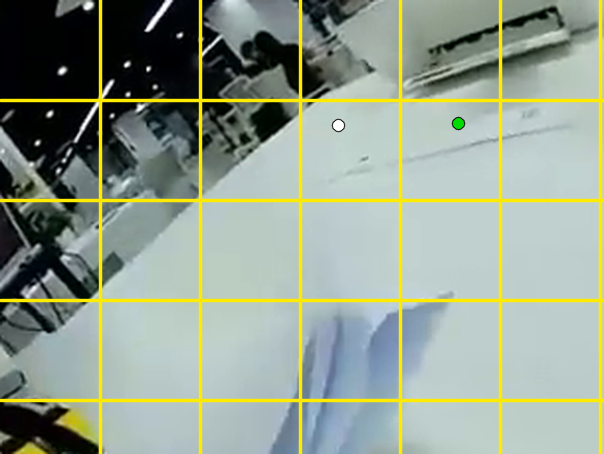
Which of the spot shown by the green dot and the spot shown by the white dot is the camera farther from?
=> spot shown by the white dot
